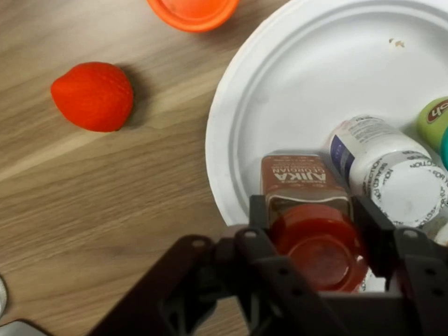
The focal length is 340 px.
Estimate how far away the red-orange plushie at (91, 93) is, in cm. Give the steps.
Actual size ≈ 4.1 cm
Edge pixels: (90, 130), (93, 62)
Apparent size = √((93 - 90)² + (130 - 62)²) = 68 px
Distance from the camera = focal length × actual size / apparent size = 340 × 4.1 / 68 = 20.5 cm
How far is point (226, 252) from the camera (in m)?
0.121
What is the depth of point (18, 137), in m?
0.253
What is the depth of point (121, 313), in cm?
8.6
